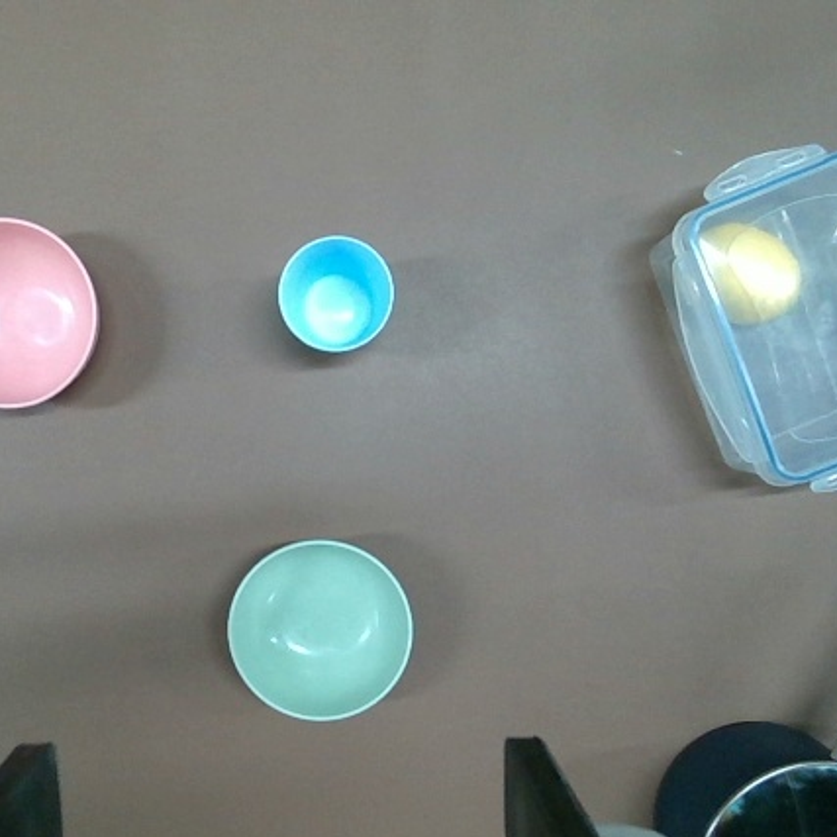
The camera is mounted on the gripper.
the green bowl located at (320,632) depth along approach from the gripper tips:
42.4 centimetres
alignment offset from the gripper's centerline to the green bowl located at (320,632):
right 0.4 centimetres, then down 11.5 centimetres
